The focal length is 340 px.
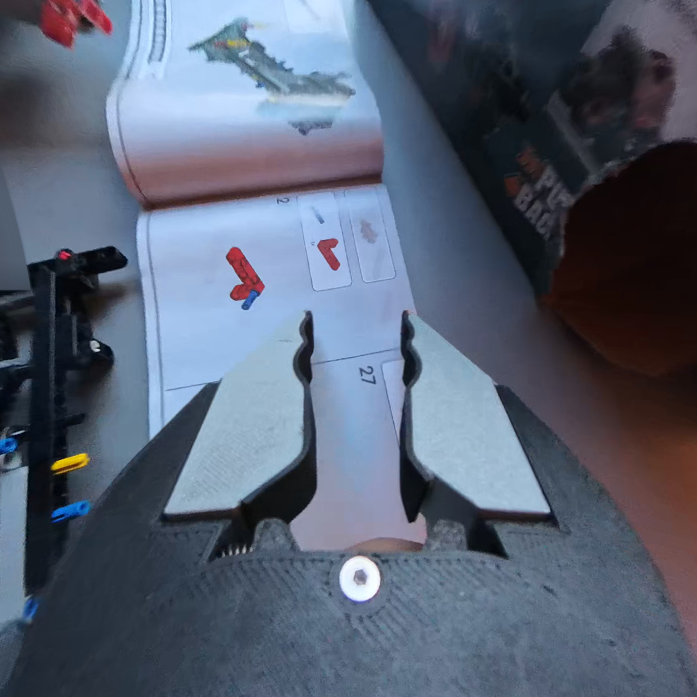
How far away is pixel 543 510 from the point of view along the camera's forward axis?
6.3cm

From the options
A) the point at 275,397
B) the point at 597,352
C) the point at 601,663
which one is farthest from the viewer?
the point at 597,352

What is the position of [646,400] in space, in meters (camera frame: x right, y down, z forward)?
(0.143, 0.025, 0.158)

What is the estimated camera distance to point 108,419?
0.152 metres

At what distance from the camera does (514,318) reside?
168 mm

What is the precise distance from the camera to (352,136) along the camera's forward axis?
165 millimetres

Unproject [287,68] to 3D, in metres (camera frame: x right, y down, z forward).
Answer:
(-0.035, -0.157, 0.188)

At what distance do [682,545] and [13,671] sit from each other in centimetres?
24.2

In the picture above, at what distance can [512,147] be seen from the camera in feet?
0.499

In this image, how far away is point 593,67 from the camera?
0.108m

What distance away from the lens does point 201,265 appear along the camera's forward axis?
0.168m

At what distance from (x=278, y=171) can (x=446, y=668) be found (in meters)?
0.190

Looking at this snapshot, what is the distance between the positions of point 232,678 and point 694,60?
0.525 feet

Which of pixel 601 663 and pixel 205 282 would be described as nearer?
pixel 601 663

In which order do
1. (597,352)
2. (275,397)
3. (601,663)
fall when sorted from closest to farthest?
(601,663), (275,397), (597,352)

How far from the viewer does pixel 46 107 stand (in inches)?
7.76

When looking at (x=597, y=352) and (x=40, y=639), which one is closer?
(x=40, y=639)

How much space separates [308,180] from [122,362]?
12.8 centimetres

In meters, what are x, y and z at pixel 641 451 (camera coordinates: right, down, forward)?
(0.135, 0.047, 0.152)

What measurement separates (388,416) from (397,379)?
0.057 feet

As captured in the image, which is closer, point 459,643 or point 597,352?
point 459,643

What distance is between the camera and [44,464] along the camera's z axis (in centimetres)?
12.1

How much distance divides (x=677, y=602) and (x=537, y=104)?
0.211 metres
